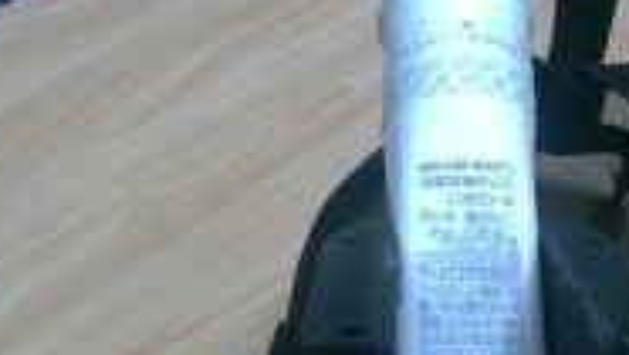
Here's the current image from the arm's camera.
Input: I'd like the distance from the camera to the white tube located at 464,245.
A. 0.102 m B. 0.206 m
Output: A
Input: Compared with the surface at 593,302, is the surface at 610,153 farther from the camera?
A. Yes B. No
Output: A
Input: Need depth of the surface at 160,326 from the camera.
A. 0.126 m B. 0.253 m
Output: B
Input: From where this photo was taken, how far away is the surface at 133,49?
A. 0.184 m B. 0.772 m C. 0.090 m D. 0.377 m
Output: D
Input: checking depth order, the surface at 339,65 or the surface at 522,326 nearer the camera?
A. the surface at 339,65 B. the surface at 522,326
Output: B
